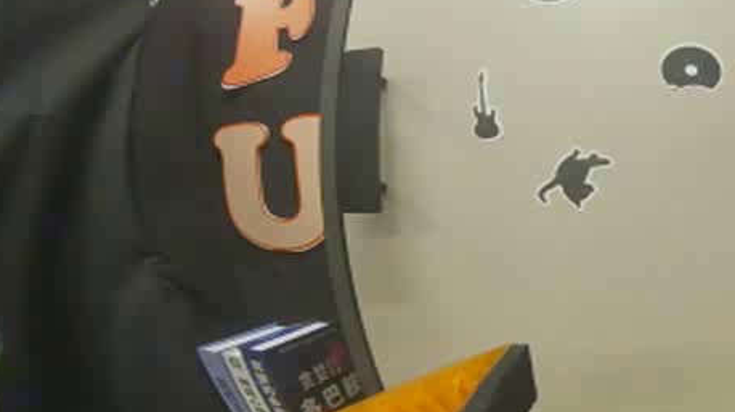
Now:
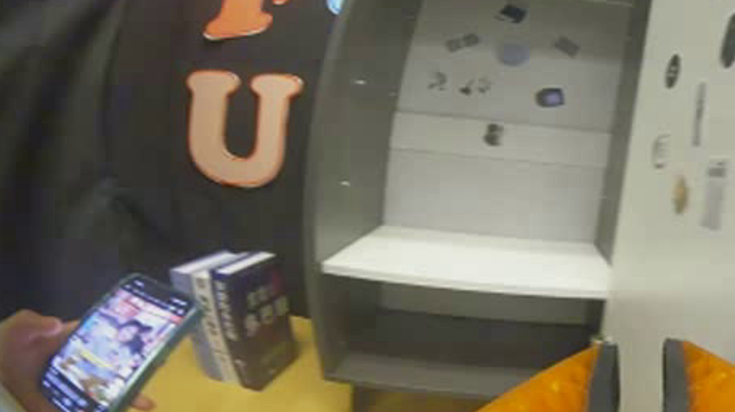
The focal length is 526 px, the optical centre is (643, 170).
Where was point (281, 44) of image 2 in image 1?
[294, 93]
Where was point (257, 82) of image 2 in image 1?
[288, 128]
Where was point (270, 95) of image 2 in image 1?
[303, 141]
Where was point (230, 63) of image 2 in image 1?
[254, 112]
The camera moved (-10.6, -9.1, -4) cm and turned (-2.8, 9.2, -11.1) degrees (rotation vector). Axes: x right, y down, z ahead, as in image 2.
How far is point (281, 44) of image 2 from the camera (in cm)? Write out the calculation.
In image 1: (294, 93)
Lens distortion: too large to triangulate
Depth by eye ≈ 79.7 cm
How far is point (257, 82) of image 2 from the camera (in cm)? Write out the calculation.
In image 1: (288, 128)
Lens distortion: too large to triangulate
Depth by eye ≈ 79.3 cm
